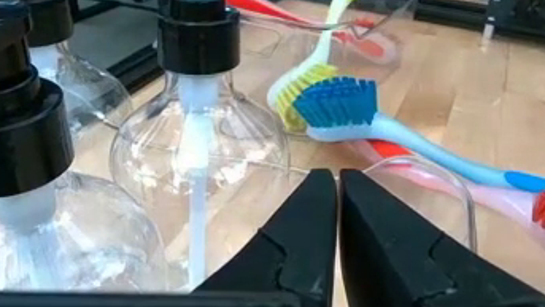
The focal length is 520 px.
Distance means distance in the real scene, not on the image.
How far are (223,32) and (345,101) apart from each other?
236 millimetres

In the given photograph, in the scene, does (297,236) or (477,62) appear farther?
(477,62)

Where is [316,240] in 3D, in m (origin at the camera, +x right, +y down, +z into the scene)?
(0.006, 0.012, 0.073)

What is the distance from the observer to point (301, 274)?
64mm

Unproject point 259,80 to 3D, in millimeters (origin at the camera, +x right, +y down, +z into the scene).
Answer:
(-13, -75, 521)

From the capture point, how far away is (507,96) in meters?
0.538

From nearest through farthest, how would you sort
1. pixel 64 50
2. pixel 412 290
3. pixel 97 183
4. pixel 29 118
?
pixel 412 290 < pixel 29 118 < pixel 97 183 < pixel 64 50

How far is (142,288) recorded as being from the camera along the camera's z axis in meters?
0.164

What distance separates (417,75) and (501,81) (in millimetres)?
96

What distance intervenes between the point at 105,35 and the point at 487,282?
3.179 metres

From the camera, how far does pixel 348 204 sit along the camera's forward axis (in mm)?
90

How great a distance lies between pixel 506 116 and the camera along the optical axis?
1.642 ft

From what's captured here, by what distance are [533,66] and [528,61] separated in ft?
0.054

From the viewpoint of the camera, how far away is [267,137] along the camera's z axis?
211 mm

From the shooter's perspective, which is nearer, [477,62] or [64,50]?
[64,50]

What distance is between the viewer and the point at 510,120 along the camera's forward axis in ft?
1.623

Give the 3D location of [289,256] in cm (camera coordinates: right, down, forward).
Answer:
(0.2, 1.3, 6.9)

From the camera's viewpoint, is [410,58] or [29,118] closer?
[29,118]

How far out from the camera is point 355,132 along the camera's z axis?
1.330 feet

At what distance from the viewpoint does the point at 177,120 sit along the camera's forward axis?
19.8cm

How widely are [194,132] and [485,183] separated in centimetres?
25.7

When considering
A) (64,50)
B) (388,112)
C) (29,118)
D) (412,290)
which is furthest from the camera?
(388,112)

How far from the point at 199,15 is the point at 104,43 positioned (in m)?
2.905
